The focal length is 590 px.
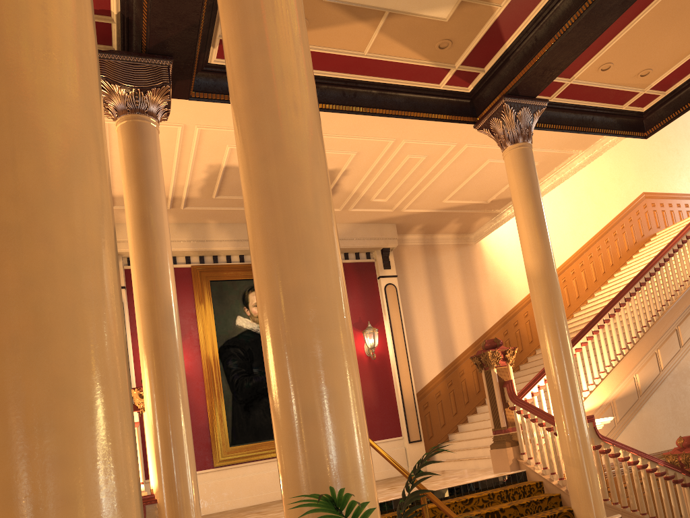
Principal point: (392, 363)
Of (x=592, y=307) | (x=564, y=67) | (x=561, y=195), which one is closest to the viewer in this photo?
(x=564, y=67)

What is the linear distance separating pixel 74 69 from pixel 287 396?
118 cm

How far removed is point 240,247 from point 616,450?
6.88 metres

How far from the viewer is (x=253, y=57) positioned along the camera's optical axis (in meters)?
2.24

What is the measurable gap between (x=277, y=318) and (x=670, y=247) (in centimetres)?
921

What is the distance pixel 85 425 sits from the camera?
41.1 inches

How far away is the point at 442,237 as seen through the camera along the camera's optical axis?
12.5 meters

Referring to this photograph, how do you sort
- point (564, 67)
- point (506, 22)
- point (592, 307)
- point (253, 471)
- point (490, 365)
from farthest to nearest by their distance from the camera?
1. point (592, 307)
2. point (253, 471)
3. point (490, 365)
4. point (564, 67)
5. point (506, 22)

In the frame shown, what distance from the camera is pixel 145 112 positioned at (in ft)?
17.2

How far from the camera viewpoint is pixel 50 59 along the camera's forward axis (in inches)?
44.6

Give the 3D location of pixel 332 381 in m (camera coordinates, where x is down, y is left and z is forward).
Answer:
(0.06, 0.21, 2.10)

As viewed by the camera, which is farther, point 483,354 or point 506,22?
point 483,354

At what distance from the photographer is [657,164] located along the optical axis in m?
15.8

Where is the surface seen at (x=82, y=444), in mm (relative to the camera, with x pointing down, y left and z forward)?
(143, 542, 1034)

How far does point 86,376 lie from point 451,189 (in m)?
9.83

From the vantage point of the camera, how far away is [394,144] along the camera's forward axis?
8.35 meters

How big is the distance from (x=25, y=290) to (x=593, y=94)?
8.20 metres

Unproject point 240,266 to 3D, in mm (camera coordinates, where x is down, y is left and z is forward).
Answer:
(-1723, 2685, 10373)

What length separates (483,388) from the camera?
12.2 metres

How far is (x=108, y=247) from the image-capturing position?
3.90 feet

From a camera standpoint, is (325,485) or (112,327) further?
(325,485)

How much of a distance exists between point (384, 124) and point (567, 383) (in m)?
4.18
